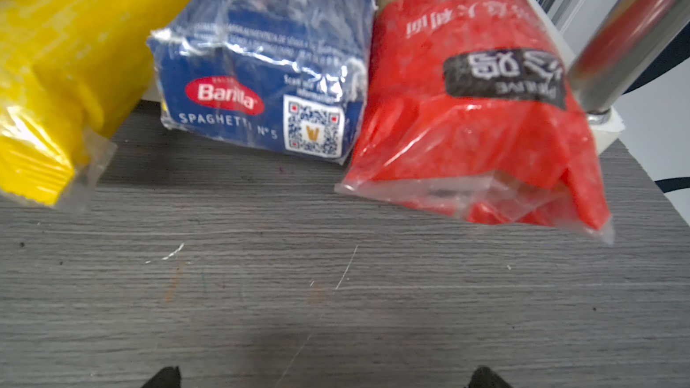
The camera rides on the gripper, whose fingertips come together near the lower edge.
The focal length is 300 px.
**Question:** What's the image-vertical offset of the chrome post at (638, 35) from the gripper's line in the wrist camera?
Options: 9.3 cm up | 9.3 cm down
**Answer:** 9.3 cm up

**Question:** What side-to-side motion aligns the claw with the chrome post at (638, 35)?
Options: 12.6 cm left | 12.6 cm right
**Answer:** 12.6 cm right

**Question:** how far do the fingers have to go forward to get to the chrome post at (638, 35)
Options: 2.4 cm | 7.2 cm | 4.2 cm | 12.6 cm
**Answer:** 7.2 cm

